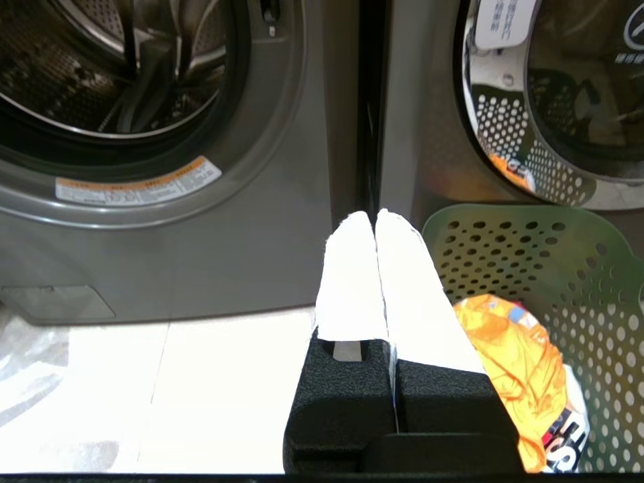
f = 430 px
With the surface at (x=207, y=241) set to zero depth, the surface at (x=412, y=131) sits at -0.153 meters.
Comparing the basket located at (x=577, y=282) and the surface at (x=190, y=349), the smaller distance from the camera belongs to the basket located at (x=577, y=282).
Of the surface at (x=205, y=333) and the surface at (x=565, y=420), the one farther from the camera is the surface at (x=205, y=333).
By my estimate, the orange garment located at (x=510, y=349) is 0.662 meters from the camera.
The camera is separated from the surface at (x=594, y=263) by 0.635 meters.
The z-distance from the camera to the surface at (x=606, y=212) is 0.632 meters.
